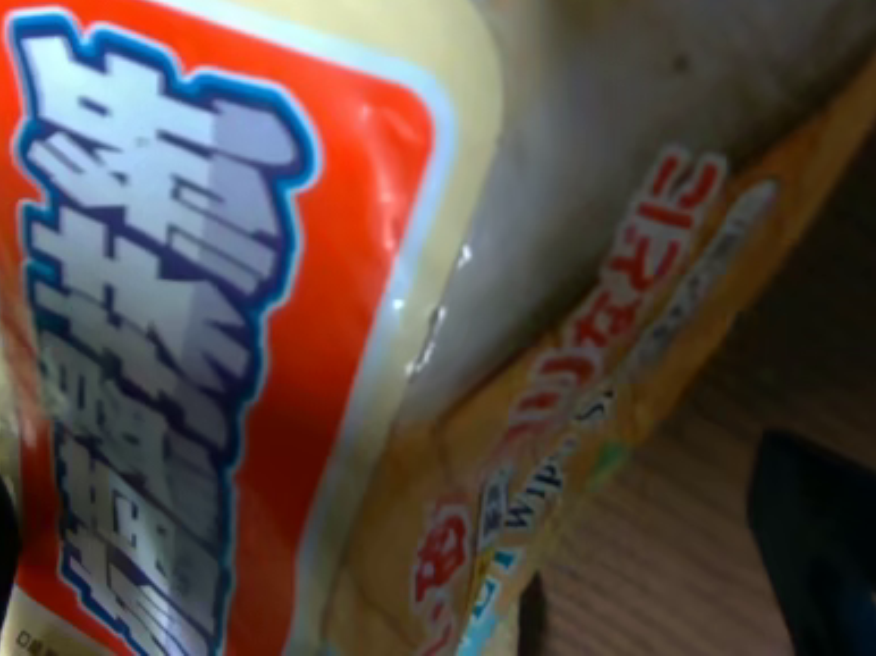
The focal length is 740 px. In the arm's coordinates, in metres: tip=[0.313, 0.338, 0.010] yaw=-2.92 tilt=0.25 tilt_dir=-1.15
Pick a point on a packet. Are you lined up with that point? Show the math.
Packet: at (255, 125)
Where the gripper would land: (361, 449)
Gap right in the picture ≈ -0.005 m
Gap up in the picture ≈ 0.050 m
Picture right, in the arm's axes = (cos(yaw), sin(yaw)) = (cos(-2.92), sin(-2.92)) = (-0.976, -0.220)
Picture up, in the arm's axes = (-sin(yaw), cos(yaw)) = (0.220, -0.976)
Move = gap right × picture right + gap up × picture up = -0.005 × (-0.976, -0.220) + 0.050 × (0.220, -0.976) = (0.016, -0.048) m
Target = tip + move = (0.313, 0.338) + (0.016, -0.048) = (0.329, 0.290) m
Distance to move = √(0.016² + (-0.048)²) = 0.051 m
Lined up (within 0.02 m)? 0.051 ≥ 0.02, so no
